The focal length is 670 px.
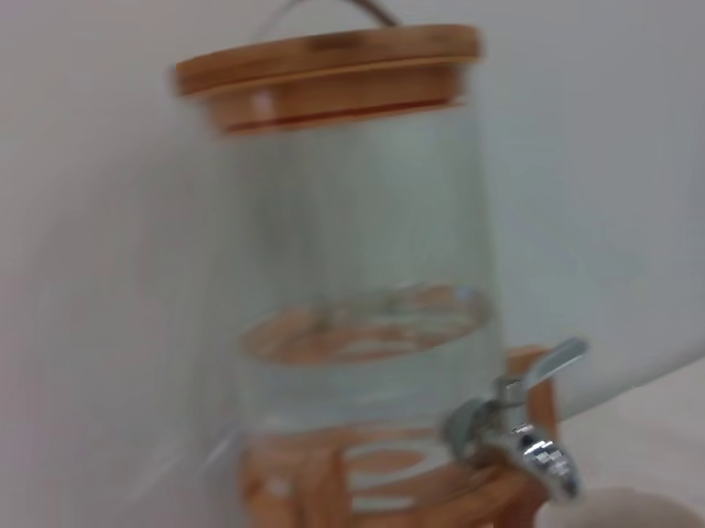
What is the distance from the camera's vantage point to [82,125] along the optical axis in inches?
15.30

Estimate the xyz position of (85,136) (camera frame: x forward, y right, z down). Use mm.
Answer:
(390, -150, -76)

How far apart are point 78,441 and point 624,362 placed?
18.70 inches

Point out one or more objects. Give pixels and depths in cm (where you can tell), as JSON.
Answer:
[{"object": "clear glass dispenser", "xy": [353, 276]}, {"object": "round wooden lid", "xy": [332, 72], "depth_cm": 27.9}]

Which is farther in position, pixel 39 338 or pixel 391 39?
pixel 39 338

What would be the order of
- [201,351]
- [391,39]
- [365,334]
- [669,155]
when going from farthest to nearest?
[669,155] > [201,351] > [365,334] > [391,39]

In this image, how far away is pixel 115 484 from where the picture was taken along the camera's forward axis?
0.43 meters

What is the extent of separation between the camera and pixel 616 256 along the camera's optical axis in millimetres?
606

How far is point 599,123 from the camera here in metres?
0.57

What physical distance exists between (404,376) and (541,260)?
26.9 cm

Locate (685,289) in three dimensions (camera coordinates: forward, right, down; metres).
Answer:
(0.657, 0.329, 0.021)

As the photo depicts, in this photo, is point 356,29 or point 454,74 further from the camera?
point 356,29

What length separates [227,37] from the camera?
16.52 inches

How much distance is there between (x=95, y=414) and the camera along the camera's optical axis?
0.41 m

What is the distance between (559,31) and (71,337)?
0.43 metres

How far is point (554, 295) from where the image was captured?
57.9cm

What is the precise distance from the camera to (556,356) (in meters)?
0.41

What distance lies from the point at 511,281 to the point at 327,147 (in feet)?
0.95
